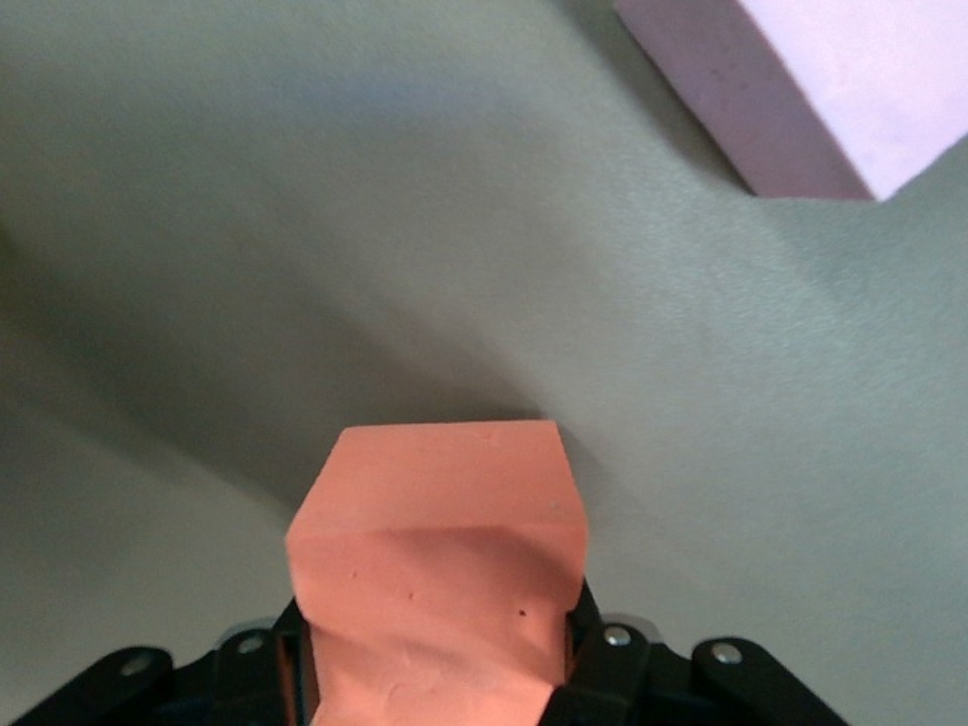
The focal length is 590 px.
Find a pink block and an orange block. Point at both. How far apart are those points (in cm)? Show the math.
Pink block: at (832, 99), depth ~ 9.9 cm
Orange block: at (439, 536), depth ~ 11.4 cm
Difference across the image ~ 10.4 cm
Depth difference = 11.4 - 9.9 = 1.5 cm
Straight-line distance = sqrt(difference across the image**2 + depth difference**2) = sqrt(10.4**2 + 1.5**2) = 10.5 cm
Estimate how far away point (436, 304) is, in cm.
17.1
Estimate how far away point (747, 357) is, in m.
0.169
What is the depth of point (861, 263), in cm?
16.0
